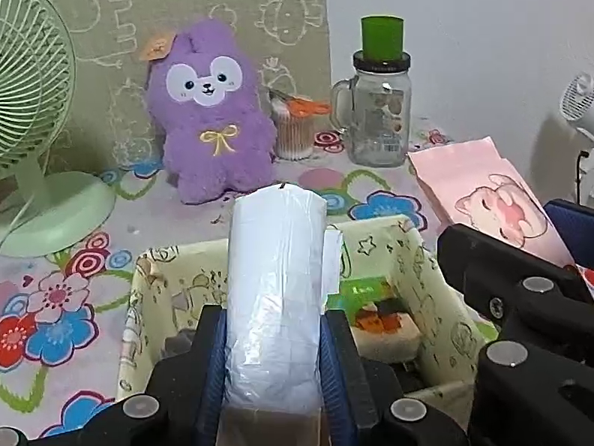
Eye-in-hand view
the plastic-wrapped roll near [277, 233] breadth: 1.0 in.
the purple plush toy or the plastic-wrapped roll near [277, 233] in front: The plastic-wrapped roll.
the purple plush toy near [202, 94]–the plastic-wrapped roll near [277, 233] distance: 16.8 in.
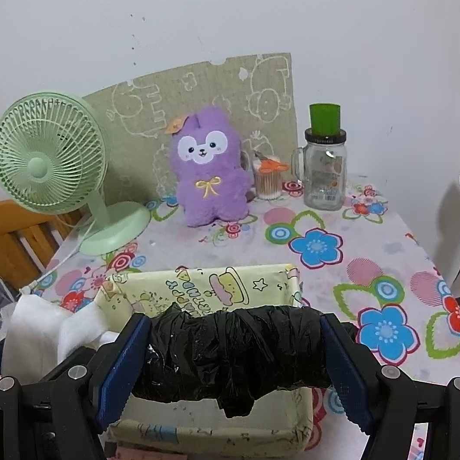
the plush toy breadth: 4.7 in.
